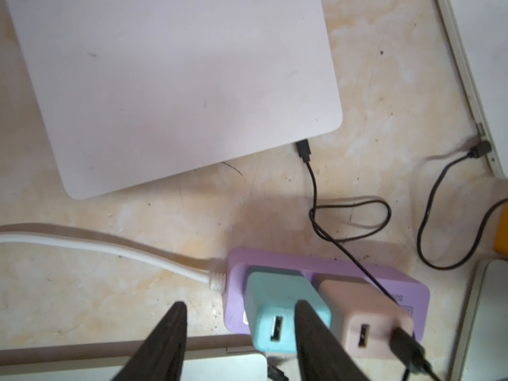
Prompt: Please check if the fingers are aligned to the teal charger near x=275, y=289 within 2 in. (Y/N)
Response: Y

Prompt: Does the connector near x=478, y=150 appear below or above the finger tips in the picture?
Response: above

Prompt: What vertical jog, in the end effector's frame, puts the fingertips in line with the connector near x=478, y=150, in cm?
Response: 3.4 up

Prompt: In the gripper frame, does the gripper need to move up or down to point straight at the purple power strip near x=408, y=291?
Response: down

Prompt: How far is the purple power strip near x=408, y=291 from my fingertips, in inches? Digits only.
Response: 5.8

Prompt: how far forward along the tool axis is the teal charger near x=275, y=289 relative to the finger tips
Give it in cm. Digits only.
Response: 2.3

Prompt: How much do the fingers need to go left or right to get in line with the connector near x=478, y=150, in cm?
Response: 20.5 right

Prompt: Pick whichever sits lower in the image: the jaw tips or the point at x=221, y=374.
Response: the point at x=221, y=374

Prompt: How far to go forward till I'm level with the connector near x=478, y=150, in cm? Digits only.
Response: 11.6

